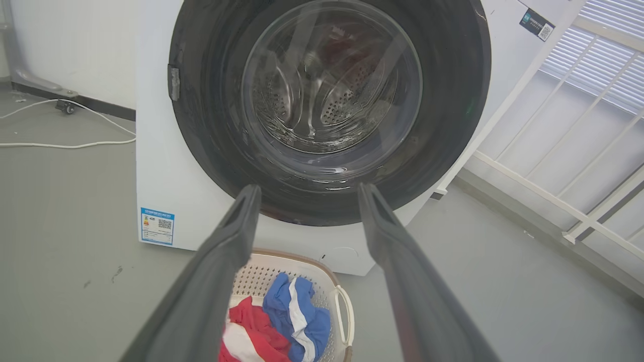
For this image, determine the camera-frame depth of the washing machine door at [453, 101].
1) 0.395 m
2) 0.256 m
1

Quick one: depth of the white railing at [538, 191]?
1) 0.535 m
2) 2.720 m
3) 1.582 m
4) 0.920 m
3

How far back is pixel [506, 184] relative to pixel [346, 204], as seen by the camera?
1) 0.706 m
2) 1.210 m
2

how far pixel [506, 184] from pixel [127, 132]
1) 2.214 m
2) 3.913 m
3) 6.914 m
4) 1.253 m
1

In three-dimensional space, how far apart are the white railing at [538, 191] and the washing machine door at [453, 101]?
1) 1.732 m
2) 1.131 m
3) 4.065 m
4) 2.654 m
1

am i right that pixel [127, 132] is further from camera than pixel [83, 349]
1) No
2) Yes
2

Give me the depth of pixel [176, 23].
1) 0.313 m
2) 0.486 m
1

